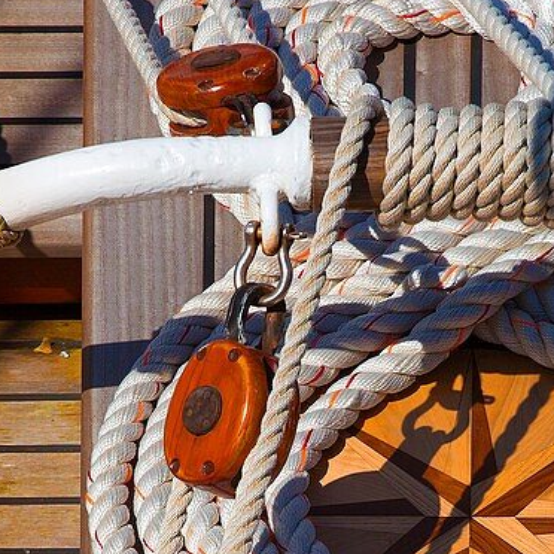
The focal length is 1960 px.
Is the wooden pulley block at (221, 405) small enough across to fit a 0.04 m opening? no
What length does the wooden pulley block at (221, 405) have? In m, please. 0.14
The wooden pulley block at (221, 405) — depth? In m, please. 1.35
